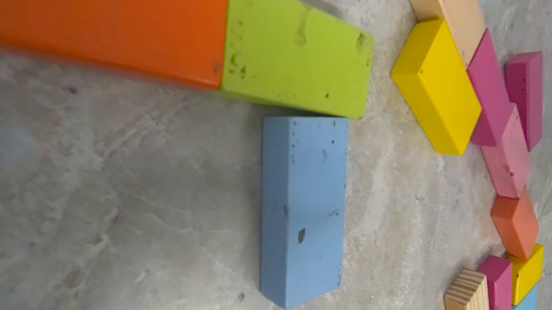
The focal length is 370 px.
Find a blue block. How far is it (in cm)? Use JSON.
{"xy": [304, 208], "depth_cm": 11.9}
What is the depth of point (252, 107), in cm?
11.8
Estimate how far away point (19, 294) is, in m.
0.08
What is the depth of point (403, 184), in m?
0.18
